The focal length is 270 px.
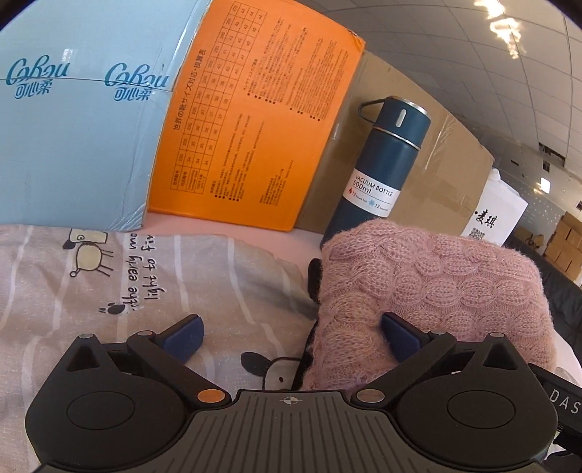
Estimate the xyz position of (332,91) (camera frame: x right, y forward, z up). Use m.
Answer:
(0.048, 0.284, 0.192)

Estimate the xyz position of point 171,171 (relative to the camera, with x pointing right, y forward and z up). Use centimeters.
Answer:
(-13.2, 26.8, 8.6)

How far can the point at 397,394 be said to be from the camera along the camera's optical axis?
0.06 metres

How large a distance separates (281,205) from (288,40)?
0.675ft

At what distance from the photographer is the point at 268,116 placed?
10.89 inches

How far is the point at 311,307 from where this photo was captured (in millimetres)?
206

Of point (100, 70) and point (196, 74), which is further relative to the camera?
point (196, 74)

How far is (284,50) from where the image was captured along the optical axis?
0.784 feet

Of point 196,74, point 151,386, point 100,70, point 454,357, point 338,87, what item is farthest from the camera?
point 338,87

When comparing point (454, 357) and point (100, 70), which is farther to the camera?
point (100, 70)

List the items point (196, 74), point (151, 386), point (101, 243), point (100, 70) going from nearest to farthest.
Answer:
1. point (151, 386)
2. point (100, 70)
3. point (101, 243)
4. point (196, 74)

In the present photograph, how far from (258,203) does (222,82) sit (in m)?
0.15

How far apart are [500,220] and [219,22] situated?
74.9 cm

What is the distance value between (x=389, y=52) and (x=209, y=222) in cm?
452.9

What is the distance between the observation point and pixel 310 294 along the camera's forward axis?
0.22m

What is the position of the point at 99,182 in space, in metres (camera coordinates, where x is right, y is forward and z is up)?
(-0.161, 0.180, 0.058)

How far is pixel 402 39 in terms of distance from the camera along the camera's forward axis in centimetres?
258.3

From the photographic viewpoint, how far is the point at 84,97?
0.13 metres

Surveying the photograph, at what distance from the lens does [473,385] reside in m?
0.06

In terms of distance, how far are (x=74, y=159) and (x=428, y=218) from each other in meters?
0.53

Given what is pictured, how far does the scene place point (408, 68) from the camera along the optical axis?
3.45 metres

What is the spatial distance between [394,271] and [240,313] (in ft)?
0.38

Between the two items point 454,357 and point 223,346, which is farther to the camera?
point 223,346
